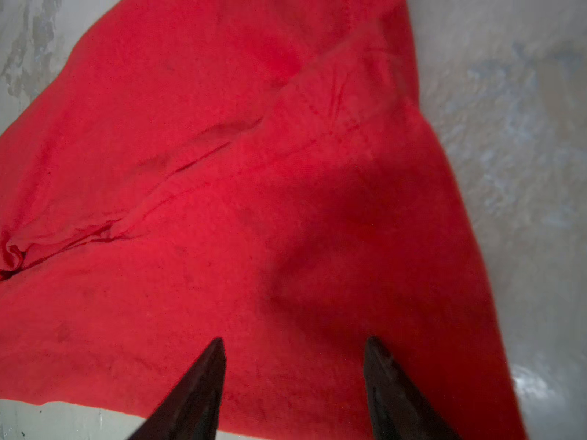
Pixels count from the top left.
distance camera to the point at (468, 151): 3.3 in
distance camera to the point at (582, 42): 2.8 in
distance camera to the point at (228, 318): 4.9 in
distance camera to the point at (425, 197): 3.5 in
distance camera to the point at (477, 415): 3.2 in
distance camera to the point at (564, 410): 2.9 in
